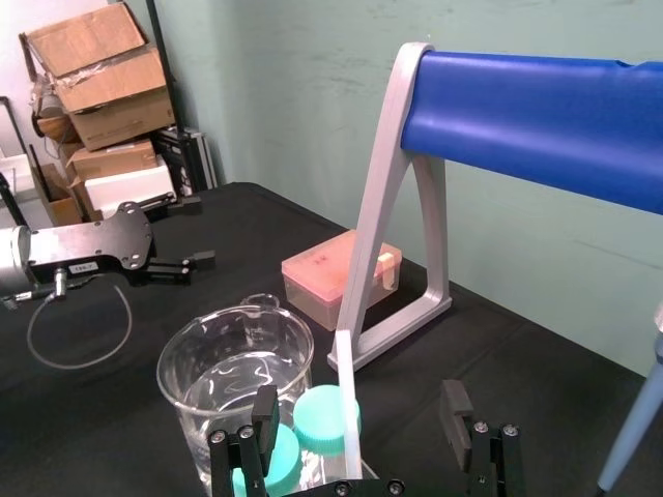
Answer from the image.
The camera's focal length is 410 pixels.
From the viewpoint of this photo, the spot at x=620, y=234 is 0.58 metres away.
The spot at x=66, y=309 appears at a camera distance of 0.49 metres.
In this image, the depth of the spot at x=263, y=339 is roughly 0.30 metres.
